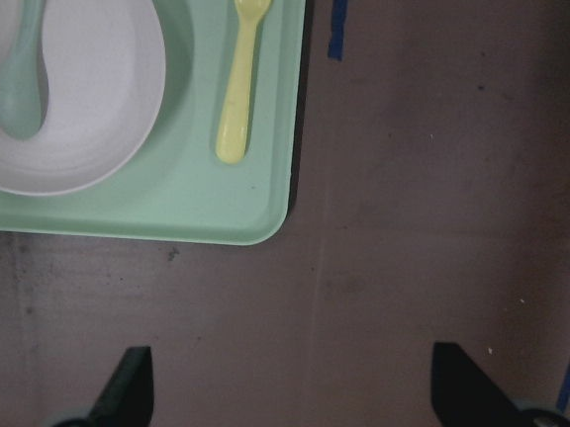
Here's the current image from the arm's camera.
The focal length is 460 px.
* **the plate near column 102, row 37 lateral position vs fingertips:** Left 12.3 centimeters
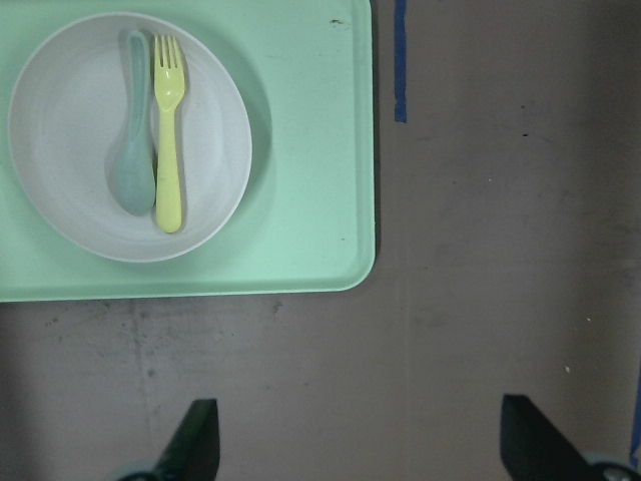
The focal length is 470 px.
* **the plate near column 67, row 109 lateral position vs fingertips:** Left 22.9 centimeters
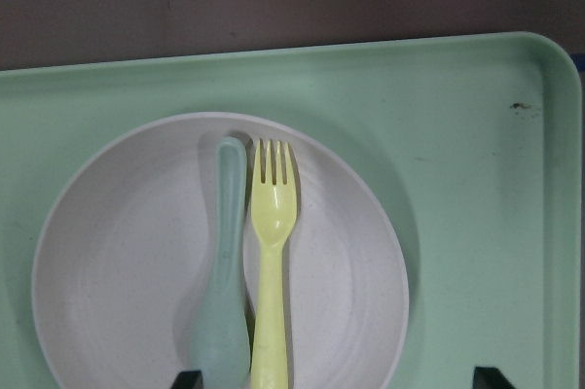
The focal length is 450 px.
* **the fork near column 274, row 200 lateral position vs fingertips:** Left 2.7 centimeters
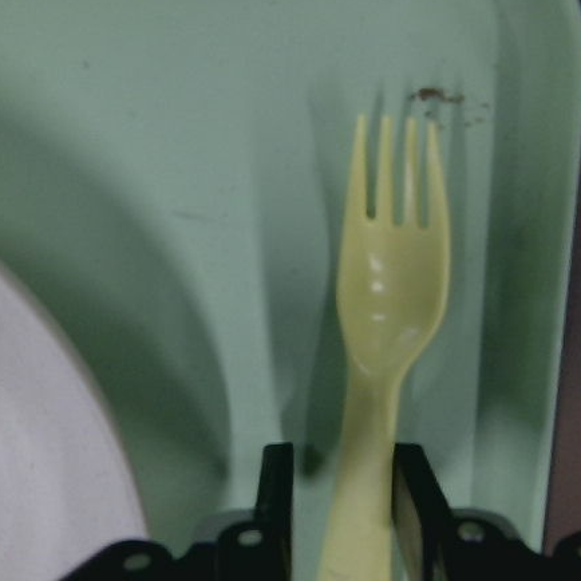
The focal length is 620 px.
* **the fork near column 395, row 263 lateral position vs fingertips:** Right 1.1 centimeters
